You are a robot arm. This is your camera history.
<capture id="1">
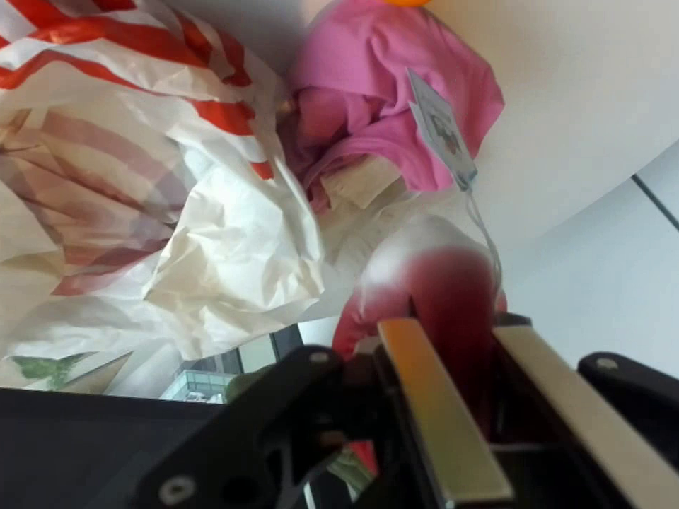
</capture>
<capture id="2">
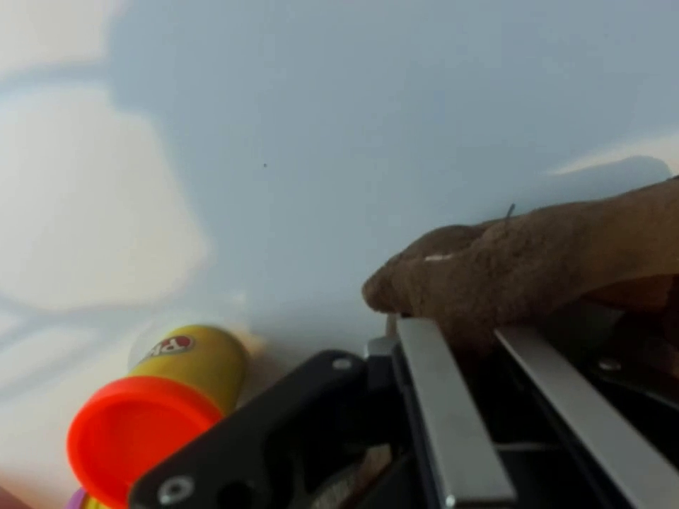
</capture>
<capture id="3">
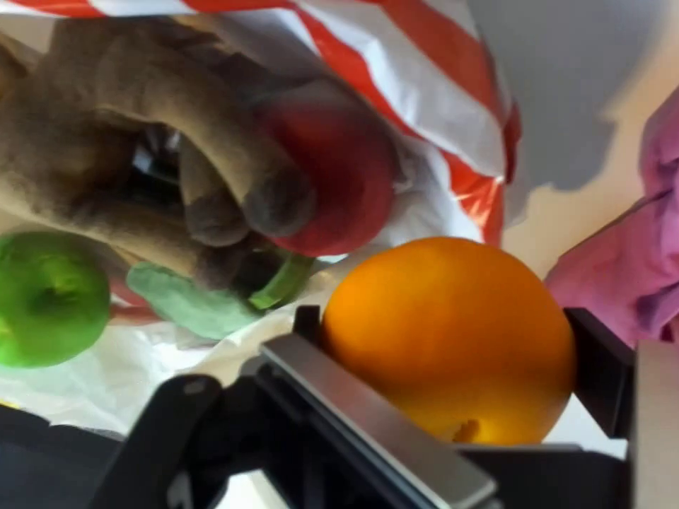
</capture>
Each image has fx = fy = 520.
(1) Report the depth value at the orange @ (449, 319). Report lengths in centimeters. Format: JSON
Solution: {"value_cm": 12.9}
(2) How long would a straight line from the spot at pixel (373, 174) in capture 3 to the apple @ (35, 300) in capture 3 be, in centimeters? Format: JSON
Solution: {"value_cm": 19.6}
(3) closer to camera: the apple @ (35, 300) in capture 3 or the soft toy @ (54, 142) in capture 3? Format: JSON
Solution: {"value": "soft toy"}
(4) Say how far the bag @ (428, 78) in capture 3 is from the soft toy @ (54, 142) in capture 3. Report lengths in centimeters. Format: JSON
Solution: {"value_cm": 14.7}
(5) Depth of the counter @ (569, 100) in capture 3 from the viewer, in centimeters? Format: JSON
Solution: {"value_cm": 25.0}
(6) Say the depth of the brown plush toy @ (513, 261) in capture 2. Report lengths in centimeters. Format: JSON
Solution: {"value_cm": 13.5}
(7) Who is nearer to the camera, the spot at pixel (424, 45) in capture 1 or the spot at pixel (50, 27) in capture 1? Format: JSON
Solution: {"value": "spot at pixel (50, 27) in capture 1"}
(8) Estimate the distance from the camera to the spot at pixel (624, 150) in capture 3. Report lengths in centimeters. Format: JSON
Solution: {"value_cm": 26.5}
